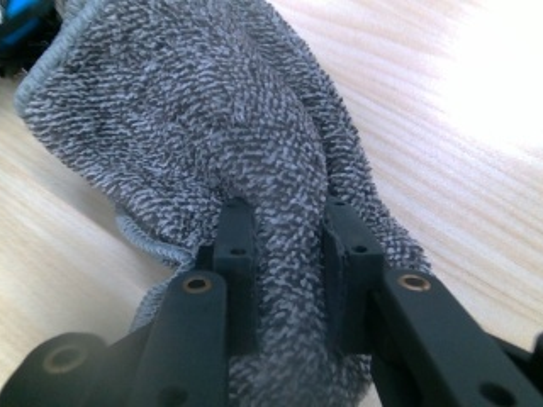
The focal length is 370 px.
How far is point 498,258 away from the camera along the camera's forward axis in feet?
0.491

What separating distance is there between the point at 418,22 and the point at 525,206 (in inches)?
4.19

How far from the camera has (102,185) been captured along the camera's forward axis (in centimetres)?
10.0

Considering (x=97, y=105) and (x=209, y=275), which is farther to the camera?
(x=97, y=105)

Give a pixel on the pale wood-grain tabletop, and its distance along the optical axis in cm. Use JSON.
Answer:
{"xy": [484, 170], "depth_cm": 16.5}

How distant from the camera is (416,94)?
177 mm

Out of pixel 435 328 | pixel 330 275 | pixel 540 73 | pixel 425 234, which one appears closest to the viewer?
pixel 435 328

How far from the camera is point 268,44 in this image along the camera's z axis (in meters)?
0.124

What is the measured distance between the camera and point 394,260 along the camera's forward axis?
9.5cm

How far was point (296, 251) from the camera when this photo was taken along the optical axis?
3.45 inches

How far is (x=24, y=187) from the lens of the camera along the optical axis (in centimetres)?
13.7

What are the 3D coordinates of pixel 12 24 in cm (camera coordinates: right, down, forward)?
(-9.4, -6.5, 12.8)

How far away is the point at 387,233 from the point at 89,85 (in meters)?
0.088

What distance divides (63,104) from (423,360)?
0.316 feet

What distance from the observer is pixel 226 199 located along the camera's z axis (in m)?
0.095

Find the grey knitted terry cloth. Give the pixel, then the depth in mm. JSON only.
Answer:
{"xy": [231, 128], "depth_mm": 94}

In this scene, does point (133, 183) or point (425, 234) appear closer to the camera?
point (133, 183)

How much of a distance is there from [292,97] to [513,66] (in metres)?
0.149

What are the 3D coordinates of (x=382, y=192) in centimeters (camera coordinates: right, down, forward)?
(4.6, -0.5, 15.5)
